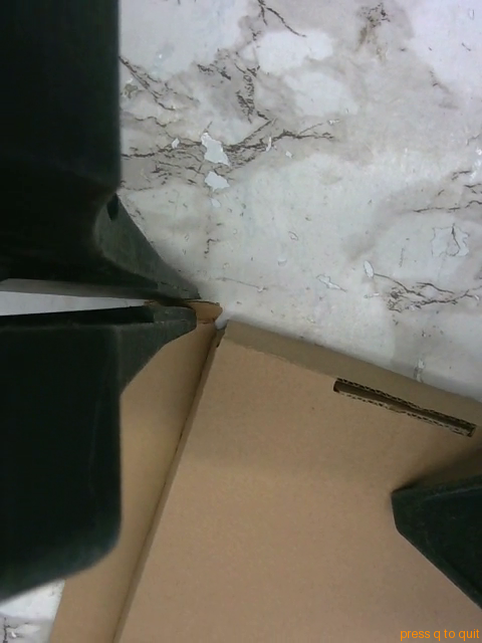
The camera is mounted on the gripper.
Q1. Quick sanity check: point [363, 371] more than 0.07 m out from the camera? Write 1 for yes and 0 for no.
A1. 1

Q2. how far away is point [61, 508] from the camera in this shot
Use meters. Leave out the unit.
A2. 0.031

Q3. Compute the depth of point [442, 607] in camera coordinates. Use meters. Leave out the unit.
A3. 0.144

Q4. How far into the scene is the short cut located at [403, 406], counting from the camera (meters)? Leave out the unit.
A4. 0.130

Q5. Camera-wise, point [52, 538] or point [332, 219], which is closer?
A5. point [52, 538]

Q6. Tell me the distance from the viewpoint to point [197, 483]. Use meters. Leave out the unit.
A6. 0.138

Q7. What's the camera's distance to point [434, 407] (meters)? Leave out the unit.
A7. 0.135

